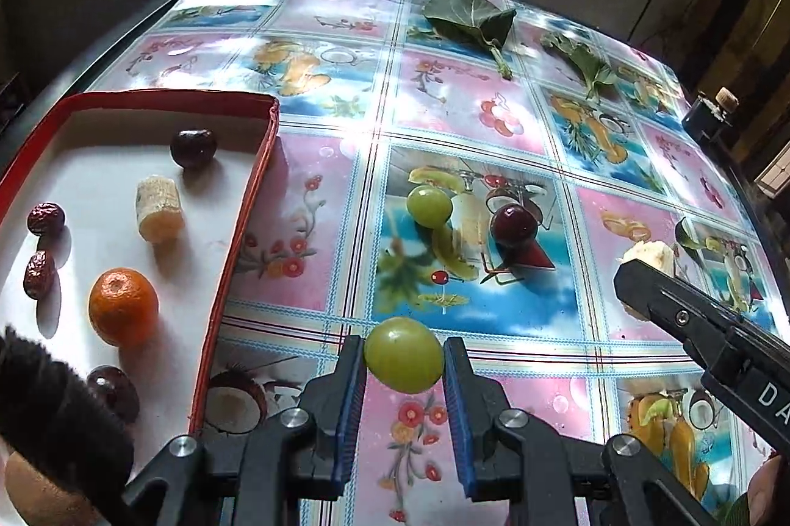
Q1. To reach the tangerine at (122, 306) from the image centre, should the gripper move away from or towards the image's left edge?
A1. towards

Q2. A curtain drawn across the picture starting from the right side would cover which first, the tangerine at (122, 306) or the green grape at (404, 353)?
A2. the green grape

Q3. Imagine walking toward the camera from a point far beyond both objects along its line of sight. Which would you reach first, the dark plum at (512, 227) or the tangerine at (122, 306)?
A3. the dark plum

Q4. Does nudging the dark plum at (512, 227) on its right side, as the camera sees it, move it farther or closer, relative to the fruit chunk at (158, 208)?
A4. closer

Q5. With y growing downward, would a filter keeping objects whose y is smaller than the y of the tangerine at (122, 306) keep the dark plum at (512, 227)?
A5. yes

